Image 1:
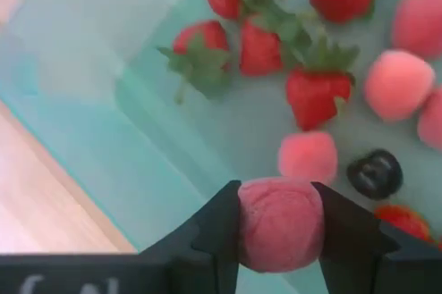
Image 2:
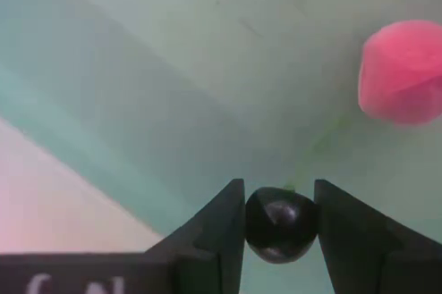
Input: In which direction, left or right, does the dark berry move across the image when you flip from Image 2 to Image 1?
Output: right
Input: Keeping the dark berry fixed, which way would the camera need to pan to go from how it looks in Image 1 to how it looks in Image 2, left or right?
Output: right
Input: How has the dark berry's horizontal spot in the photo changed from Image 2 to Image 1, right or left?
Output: right
